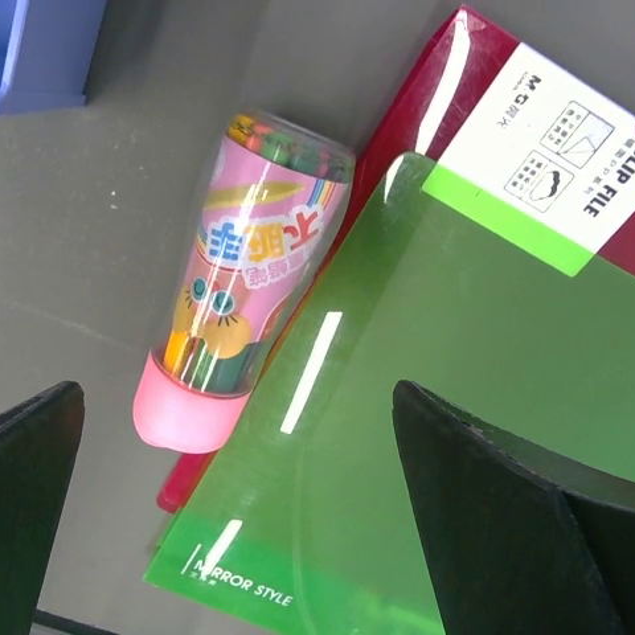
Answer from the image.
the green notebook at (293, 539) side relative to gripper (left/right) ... right
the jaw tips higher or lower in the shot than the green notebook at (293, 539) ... higher
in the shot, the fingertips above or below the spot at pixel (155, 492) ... above
